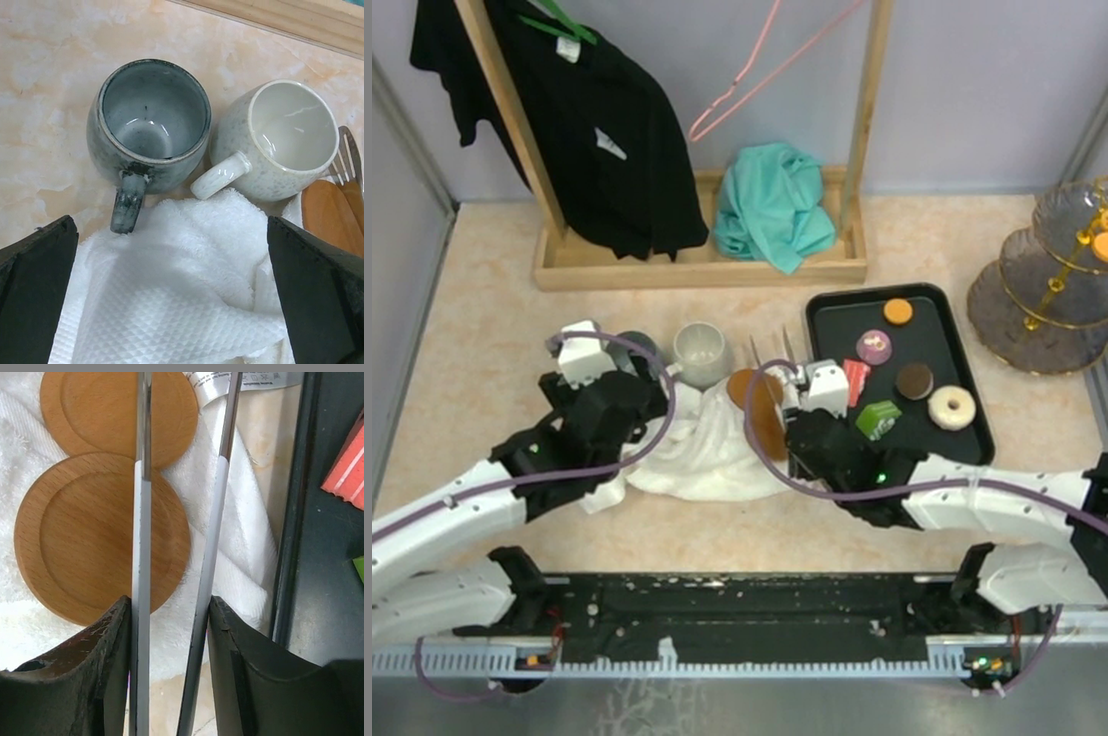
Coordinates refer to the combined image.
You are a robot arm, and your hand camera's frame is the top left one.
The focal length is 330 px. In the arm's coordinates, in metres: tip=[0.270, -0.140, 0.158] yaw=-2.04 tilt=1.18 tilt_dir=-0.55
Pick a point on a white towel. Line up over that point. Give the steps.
White towel: at (179, 304)
Spot straight below the gripper: (148, 243)
Error right in the picture ~ 0.015 m
Error up in the picture ~ -0.036 m
Picture right, in the arm's axes = (cos(yaw), sin(yaw)) = (cos(-2.04), sin(-2.04)) = (-0.452, -0.892)
Picture up, in the arm's axes = (-sin(yaw), cos(yaw)) = (0.892, -0.452)
Move = error right * picture right + error up * picture up = 0.015 * (-0.452, -0.892) + (-0.036) * (0.892, -0.452) = (-0.039, 0.003) m
Goal = tip + move = (0.270, -0.140) + (-0.039, 0.003) = (0.231, -0.137) m
Distance to move = sqrt((-0.039)**2 + 0.003**2) = 0.039 m
Lined up before the move (within 0.02 m)? 0.039 >= 0.02, so no
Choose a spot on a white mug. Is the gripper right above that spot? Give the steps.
White mug: at (284, 136)
Spot straight below the gripper: (148, 243)
Error right in the picture ~ 0.130 m
Error up in the picture ~ 0.106 m
Picture right, in the arm's axes = (cos(yaw), sin(yaw)) = (cos(-2.04), sin(-2.04)) = (-0.452, -0.892)
Picture up, in the arm's axes = (-sin(yaw), cos(yaw)) = (0.892, -0.452)
Move = error right * picture right + error up * picture up = 0.130 * (-0.452, -0.892) + 0.106 * (0.892, -0.452) = (0.036, -0.164) m
Goal = tip + move = (0.270, -0.140) + (0.036, -0.164) = (0.306, -0.304) m
Distance to move = sqrt(0.036**2 + (-0.164)**2) = 0.168 m
Lined up (within 0.02 m)? 0.168 >= 0.02, so no
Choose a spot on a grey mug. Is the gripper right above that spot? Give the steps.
Grey mug: at (150, 122)
Spot straight below the gripper: (148, 243)
Error right in the picture ~ 0.008 m
Error up in the picture ~ 0.119 m
Picture right, in the arm's axes = (cos(yaw), sin(yaw)) = (cos(-2.04), sin(-2.04)) = (-0.452, -0.892)
Picture up, in the arm's axes = (-sin(yaw), cos(yaw)) = (0.892, -0.452)
Move = error right * picture right + error up * picture up = 0.008 * (-0.452, -0.892) + 0.119 * (0.892, -0.452) = (0.103, -0.061) m
Goal = tip + move = (0.270, -0.140) + (0.103, -0.061) = (0.373, -0.201) m
Distance to move = sqrt(0.103**2 + (-0.061)**2) = 0.120 m
Lined up (within 0.02 m)? 0.120 >= 0.02, so no
